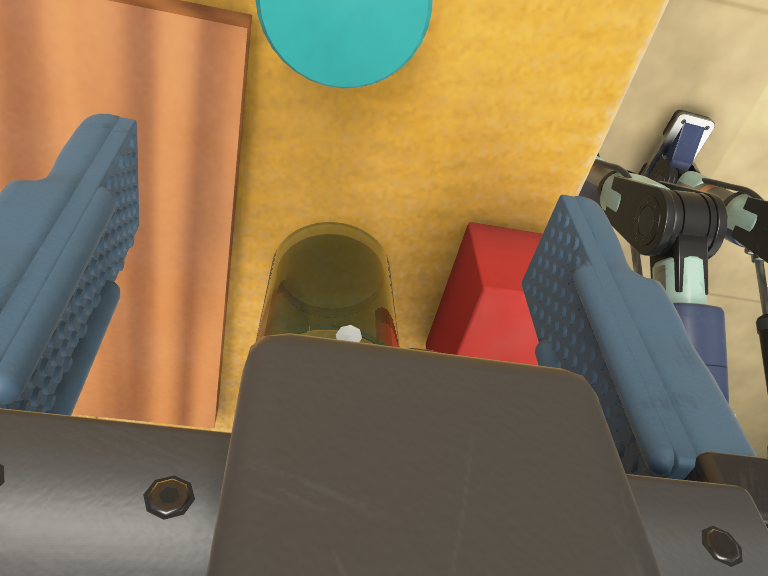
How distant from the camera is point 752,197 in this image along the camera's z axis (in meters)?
0.919

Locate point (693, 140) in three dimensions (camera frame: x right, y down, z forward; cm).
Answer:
(53.1, -25.3, 114.5)

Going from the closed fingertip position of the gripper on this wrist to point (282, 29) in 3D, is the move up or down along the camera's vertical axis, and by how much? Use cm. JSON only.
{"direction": "up", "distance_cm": 7.9}

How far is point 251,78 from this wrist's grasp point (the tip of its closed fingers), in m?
0.194

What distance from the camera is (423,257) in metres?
0.397

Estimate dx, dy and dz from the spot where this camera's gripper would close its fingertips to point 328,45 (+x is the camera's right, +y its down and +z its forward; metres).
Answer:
(-0.013, -0.074, 0.098)

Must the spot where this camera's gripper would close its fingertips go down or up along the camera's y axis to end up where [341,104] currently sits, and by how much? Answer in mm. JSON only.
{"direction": "up", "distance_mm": 73}

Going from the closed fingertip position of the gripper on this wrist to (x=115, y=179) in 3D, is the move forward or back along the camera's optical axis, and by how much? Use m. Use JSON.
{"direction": "back", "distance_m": 0.028}

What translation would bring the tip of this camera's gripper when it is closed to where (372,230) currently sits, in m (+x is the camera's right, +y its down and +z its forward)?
(0.002, -0.014, 0.226)

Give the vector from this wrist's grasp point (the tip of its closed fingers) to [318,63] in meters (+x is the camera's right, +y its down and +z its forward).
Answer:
(-0.017, -0.069, 0.103)

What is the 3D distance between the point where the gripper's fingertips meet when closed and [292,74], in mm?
190

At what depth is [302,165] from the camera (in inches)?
13.97

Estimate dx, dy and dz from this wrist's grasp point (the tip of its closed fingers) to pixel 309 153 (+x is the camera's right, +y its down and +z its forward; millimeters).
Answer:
(-31, -52, 193)

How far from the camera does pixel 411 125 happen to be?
342mm

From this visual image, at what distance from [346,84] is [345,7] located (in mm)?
31

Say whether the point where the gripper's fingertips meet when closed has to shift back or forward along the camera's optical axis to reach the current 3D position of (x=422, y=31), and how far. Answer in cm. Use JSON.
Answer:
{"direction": "forward", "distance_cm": 9.6}

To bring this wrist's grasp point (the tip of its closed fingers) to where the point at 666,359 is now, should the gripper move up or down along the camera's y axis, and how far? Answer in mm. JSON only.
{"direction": "down", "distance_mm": 31}

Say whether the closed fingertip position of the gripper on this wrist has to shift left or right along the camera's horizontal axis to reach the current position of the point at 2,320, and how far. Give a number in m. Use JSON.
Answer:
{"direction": "left", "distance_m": 0.044}

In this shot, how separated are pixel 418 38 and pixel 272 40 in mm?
56
